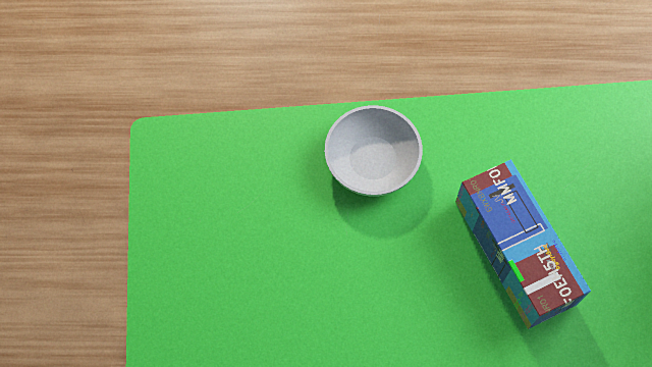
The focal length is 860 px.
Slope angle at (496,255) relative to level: 90°
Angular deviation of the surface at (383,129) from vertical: 63°
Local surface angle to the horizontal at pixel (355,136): 24°
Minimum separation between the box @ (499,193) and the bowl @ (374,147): 4.7 cm
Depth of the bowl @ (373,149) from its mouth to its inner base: 2.3 cm
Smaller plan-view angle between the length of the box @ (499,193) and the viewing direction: 22°
